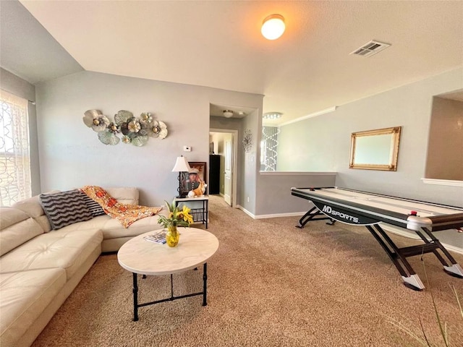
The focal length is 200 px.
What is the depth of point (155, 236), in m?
1.929
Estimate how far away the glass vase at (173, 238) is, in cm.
174.8
